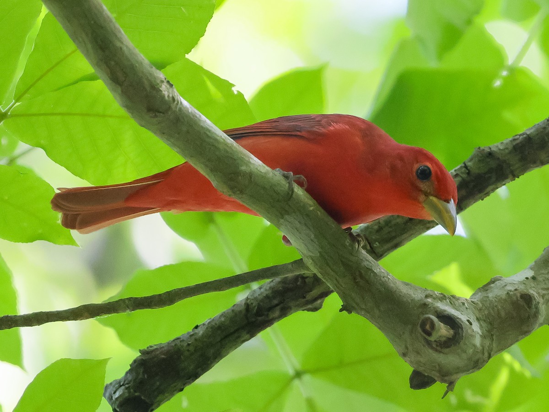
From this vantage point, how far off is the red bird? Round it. Maybe 31cm.
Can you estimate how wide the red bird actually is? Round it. Just about 5cm.
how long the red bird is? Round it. About 16cm, I think.
